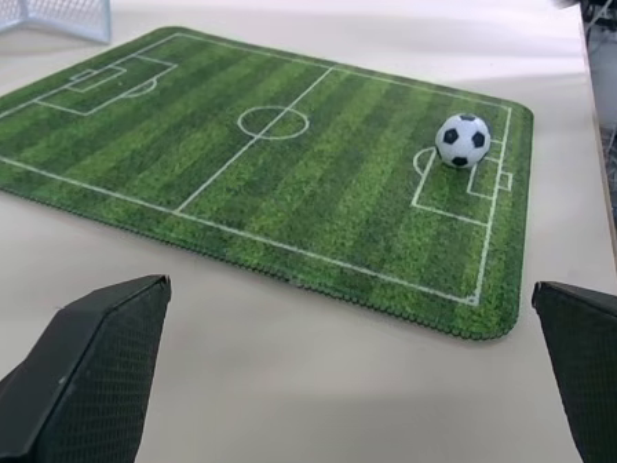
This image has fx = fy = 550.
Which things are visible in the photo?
A miniature soccer ball, a green soccer-field mat, part of a small goal, a pale tabletop and dark gripper fingers.
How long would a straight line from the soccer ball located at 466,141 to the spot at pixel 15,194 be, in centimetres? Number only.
17.6
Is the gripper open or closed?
The gripper is open.
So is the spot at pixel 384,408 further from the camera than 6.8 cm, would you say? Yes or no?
Yes.
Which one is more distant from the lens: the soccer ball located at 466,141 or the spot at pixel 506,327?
soccer ball located at 466,141
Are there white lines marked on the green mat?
Yes, the green mat is marked with white lines.
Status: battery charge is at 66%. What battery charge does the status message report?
66%
